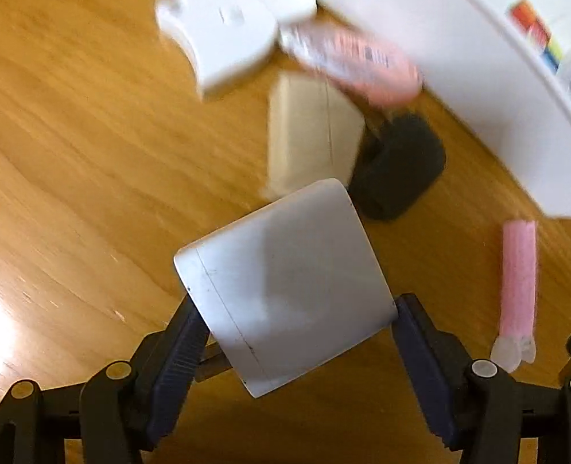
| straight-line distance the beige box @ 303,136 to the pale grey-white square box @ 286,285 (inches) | 3.7 |
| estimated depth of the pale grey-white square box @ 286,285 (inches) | 4.0 |
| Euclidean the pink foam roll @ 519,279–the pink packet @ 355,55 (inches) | 7.7 |
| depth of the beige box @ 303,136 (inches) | 6.7 |
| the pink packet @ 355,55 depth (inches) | 6.9 |
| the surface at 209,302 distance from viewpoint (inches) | 3.9 |
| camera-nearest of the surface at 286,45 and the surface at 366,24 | surface at 286,45 |
